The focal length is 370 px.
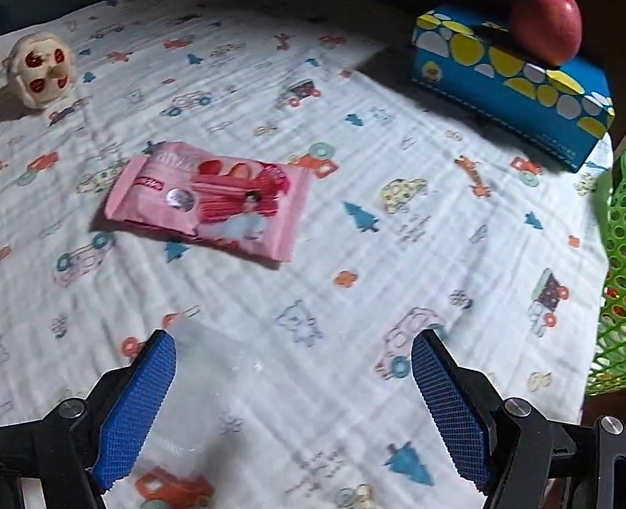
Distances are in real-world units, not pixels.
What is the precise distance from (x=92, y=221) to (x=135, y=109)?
139 mm

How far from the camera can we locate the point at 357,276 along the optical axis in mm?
228

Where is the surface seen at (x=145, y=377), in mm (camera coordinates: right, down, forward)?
(-46, 35, 91)

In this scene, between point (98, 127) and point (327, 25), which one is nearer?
point (98, 127)

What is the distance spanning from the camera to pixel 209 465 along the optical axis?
0.157 meters

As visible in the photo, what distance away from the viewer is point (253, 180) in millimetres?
245

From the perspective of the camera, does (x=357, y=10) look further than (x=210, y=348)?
Yes

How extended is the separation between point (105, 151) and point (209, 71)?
15.3 cm

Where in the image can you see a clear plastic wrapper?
(209, 388)

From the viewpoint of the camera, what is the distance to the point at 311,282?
22.3 cm

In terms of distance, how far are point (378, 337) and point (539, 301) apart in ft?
0.411

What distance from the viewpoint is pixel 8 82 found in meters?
0.261

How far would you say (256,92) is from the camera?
33.0cm

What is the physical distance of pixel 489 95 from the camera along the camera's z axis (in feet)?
1.047

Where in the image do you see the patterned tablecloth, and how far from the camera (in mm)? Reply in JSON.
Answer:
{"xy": [352, 215], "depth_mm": 255}

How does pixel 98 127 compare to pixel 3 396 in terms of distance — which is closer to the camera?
pixel 3 396

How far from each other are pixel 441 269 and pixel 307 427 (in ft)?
0.438

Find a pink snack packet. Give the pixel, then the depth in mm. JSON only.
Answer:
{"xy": [209, 200], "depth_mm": 238}

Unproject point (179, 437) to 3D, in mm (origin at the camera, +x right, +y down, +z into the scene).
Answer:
(-66, 94, 162)

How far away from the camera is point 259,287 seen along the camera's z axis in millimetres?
217
